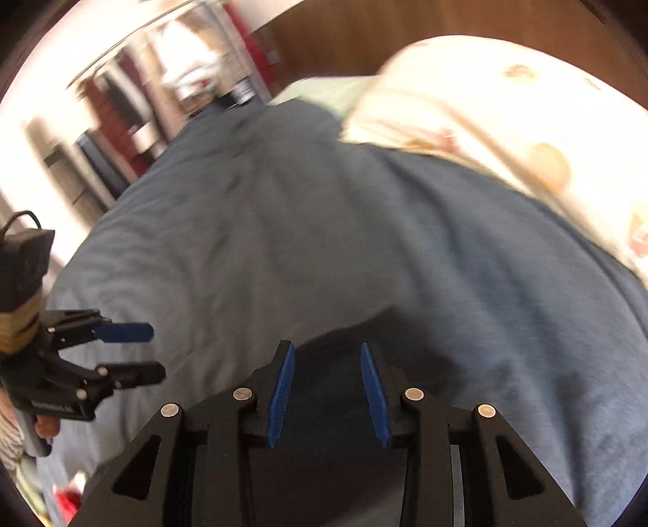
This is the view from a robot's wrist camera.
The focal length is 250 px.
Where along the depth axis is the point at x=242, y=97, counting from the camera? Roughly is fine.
37 inches.
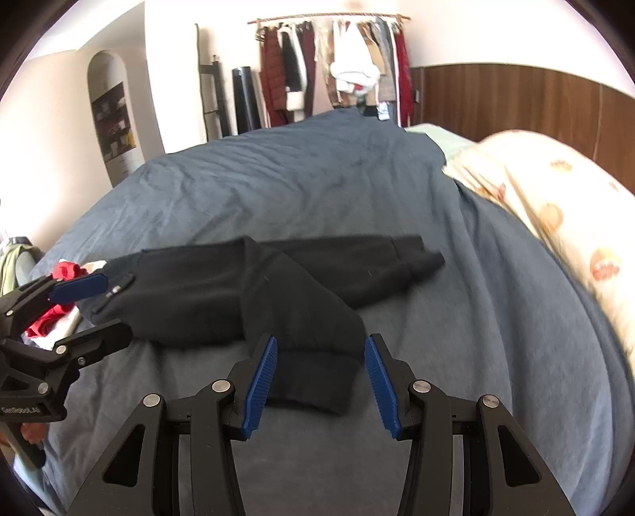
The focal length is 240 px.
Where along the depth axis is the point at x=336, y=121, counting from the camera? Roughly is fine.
43 inches.
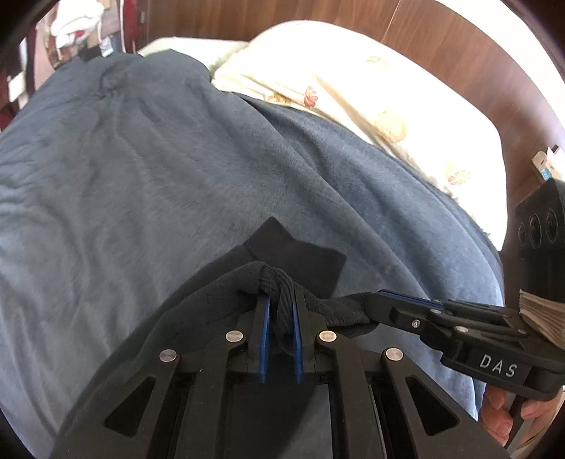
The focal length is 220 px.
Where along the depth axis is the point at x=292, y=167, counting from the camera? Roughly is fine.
9 inches.
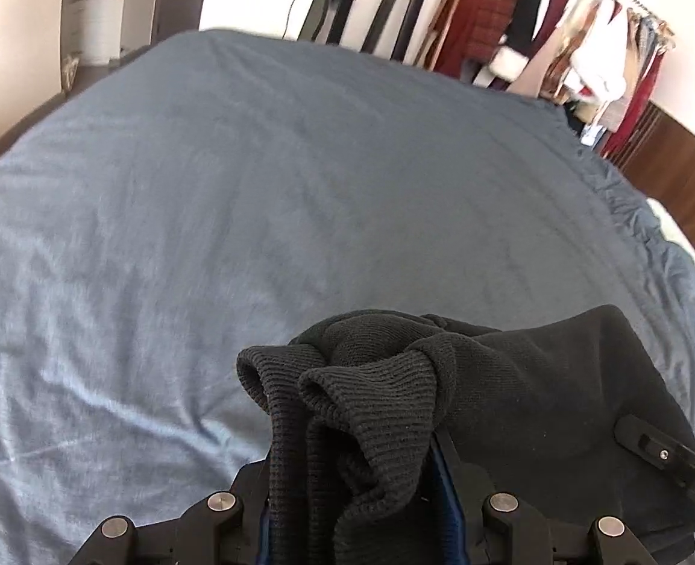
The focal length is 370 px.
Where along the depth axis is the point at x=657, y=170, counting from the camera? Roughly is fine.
42 inches.
